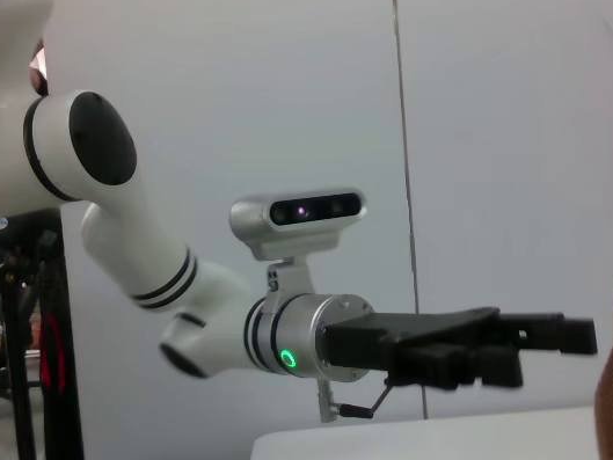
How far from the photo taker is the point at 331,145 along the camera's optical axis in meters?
0.827

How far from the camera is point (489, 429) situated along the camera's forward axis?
31.25 inches

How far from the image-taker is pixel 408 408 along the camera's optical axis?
84.3 centimetres

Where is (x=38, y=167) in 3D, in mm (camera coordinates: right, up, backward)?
(-172, 40, -456)

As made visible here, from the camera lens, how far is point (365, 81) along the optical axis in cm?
82.4

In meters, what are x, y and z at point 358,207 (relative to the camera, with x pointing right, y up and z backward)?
(0.038, 0.016, -0.506)

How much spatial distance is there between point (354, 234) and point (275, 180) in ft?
0.372

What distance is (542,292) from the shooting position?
83.0cm

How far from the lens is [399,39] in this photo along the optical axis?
82.3 cm

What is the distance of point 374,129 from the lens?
2.708 ft

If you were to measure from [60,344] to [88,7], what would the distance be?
116.3 cm

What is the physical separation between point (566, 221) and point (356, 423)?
0.346 meters

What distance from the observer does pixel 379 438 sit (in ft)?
2.603

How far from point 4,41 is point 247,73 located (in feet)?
1.329

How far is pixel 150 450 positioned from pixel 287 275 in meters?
0.437

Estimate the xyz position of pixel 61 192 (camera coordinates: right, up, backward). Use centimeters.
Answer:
(-16.1, 2.4, -46.8)

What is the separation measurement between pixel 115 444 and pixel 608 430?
2.264 feet

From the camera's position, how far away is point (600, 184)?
82.4cm
